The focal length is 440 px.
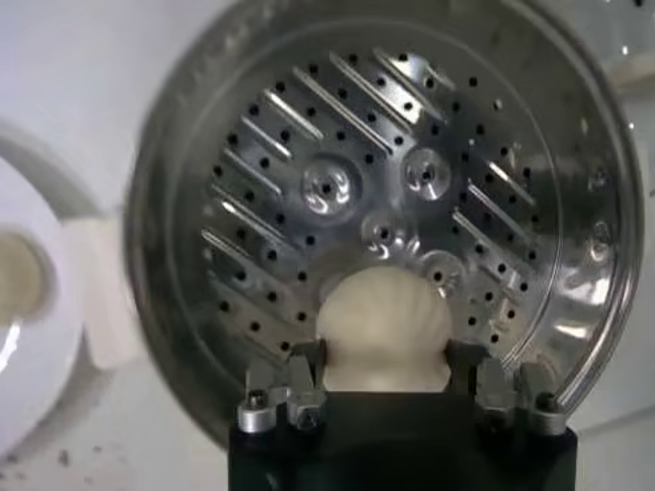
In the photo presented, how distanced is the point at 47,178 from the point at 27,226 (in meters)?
0.05

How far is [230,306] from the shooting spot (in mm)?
292

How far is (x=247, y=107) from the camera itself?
0.28m

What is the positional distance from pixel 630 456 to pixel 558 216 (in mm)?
333

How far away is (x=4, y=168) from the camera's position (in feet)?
1.27

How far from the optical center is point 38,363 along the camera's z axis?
0.41 meters

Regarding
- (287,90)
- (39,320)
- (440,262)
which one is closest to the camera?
(287,90)

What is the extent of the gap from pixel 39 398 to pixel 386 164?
0.36 m

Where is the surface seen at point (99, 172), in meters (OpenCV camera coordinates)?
(-0.204, -0.065, 0.417)

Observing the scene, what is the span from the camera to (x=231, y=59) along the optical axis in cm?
24.5

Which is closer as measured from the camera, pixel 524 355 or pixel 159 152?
pixel 159 152

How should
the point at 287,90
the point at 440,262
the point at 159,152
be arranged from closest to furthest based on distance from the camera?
the point at 159,152, the point at 287,90, the point at 440,262

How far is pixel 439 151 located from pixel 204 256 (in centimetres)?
17.4

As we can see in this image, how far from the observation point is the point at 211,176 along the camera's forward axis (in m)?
0.28

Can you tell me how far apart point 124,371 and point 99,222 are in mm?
245

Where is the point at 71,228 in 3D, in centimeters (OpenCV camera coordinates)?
(-13.3, -0.9, 24.2)

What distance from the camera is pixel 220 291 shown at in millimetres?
289

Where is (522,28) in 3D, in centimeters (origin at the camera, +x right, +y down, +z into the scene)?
(11.6, -12.9, 25.3)

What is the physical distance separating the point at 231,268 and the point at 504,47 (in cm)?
23.0

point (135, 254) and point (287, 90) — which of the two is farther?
point (287, 90)

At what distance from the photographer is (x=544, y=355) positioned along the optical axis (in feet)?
0.98

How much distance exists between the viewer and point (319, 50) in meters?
0.28

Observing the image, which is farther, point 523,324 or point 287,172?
point 523,324
